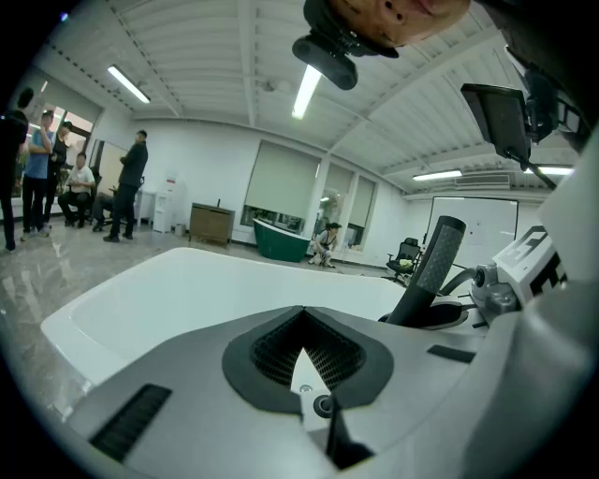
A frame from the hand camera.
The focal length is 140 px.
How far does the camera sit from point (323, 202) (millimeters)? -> 3453 mm
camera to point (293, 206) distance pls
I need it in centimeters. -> 330.2 cm
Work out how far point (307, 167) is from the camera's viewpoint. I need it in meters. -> 3.204 m
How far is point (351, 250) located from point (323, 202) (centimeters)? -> 153.0 cm
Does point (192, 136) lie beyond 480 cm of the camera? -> no
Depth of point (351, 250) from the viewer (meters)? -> 3.785 m
